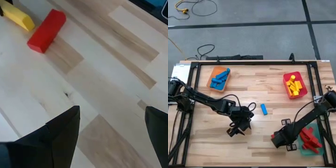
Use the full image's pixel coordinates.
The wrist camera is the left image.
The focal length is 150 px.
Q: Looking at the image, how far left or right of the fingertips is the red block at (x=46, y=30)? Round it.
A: left by 4 in
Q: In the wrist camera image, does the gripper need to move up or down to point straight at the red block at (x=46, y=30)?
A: up
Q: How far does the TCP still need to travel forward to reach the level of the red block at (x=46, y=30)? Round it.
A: ~6 in
